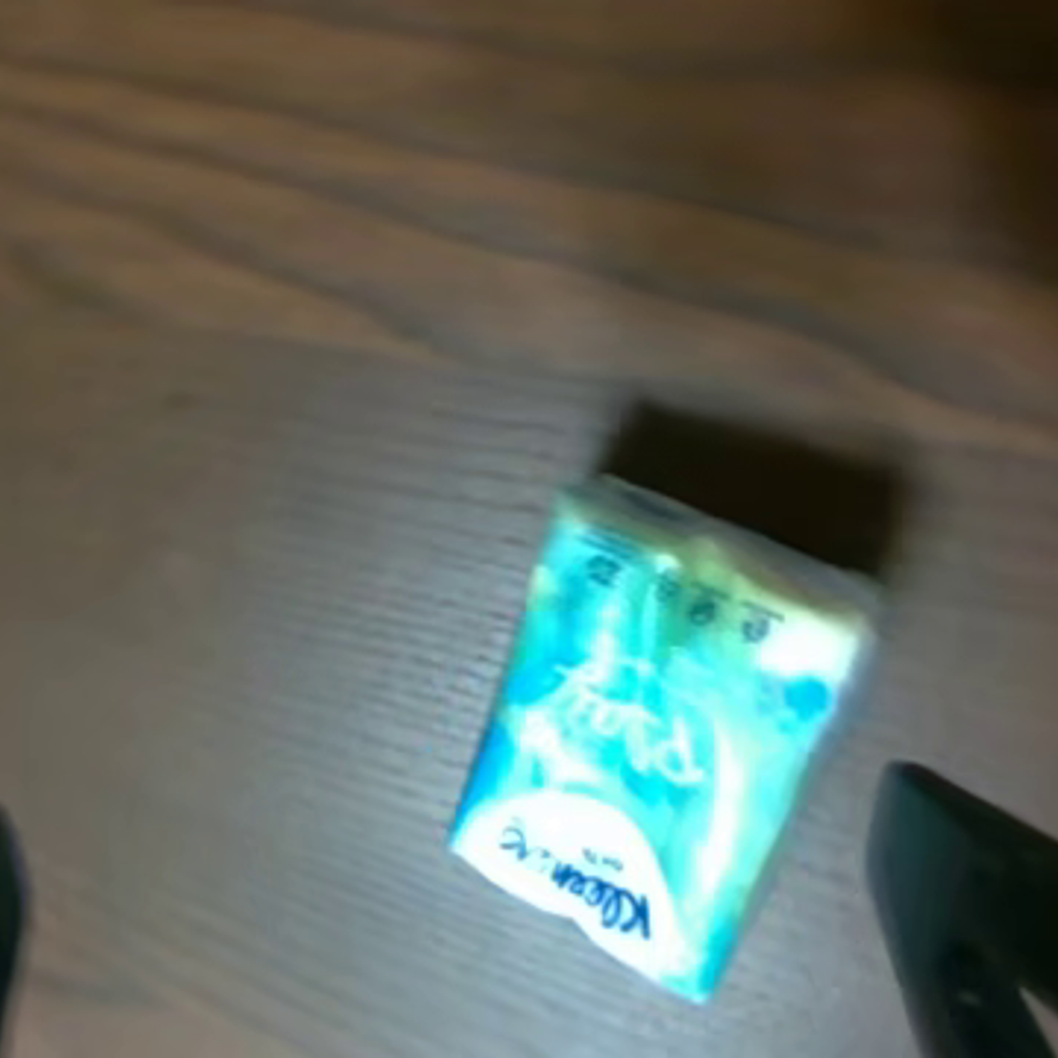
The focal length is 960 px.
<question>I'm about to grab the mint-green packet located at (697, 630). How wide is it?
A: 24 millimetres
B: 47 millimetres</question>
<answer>B</answer>
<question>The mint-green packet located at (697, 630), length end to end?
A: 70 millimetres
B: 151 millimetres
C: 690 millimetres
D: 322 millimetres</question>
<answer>A</answer>
